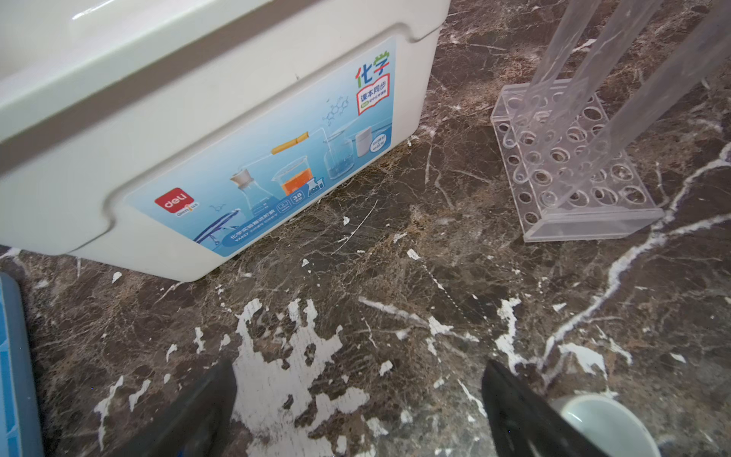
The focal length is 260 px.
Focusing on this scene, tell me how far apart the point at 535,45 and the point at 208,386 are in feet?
1.400

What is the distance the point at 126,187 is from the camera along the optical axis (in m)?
0.130

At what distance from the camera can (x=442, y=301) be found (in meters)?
0.202

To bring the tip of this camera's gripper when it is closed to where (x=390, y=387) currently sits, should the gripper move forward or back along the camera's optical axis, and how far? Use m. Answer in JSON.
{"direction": "forward", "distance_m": 0.089}

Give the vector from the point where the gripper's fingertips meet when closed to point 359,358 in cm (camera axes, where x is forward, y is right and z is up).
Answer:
(10.0, 0.4, -4.1)

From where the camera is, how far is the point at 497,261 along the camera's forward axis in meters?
0.210

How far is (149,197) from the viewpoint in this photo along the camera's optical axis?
14.2 centimetres

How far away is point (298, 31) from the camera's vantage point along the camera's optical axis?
0.403 feet

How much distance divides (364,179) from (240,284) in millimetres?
149

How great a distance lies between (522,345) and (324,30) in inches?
8.88

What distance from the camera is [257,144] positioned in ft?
0.518

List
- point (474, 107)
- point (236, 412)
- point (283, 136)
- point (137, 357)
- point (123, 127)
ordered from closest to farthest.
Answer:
1. point (123, 127)
2. point (283, 136)
3. point (236, 412)
4. point (137, 357)
5. point (474, 107)

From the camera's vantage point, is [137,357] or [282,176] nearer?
[282,176]

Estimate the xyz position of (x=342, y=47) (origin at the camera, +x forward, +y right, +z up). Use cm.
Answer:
(14.3, -0.7, 9.4)

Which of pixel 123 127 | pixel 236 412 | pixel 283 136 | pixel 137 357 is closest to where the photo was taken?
pixel 123 127

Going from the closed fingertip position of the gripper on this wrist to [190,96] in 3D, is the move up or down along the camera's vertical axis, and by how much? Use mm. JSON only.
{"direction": "up", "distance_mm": 106}

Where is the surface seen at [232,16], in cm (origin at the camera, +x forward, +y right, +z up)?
(9.5, -4.6, 7.3)

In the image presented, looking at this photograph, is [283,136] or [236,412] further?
[236,412]

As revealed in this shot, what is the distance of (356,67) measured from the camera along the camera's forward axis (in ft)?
0.521

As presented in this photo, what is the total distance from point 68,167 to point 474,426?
255 mm

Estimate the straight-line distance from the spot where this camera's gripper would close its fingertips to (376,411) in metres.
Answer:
0.110

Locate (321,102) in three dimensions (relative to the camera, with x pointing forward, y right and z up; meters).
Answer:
(0.163, -0.022, 0.075)

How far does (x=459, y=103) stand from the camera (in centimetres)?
28.4

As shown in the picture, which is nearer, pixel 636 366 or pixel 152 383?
pixel 636 366

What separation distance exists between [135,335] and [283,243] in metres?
0.145

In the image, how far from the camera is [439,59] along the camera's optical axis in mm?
317

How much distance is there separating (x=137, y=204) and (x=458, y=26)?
1.322 feet
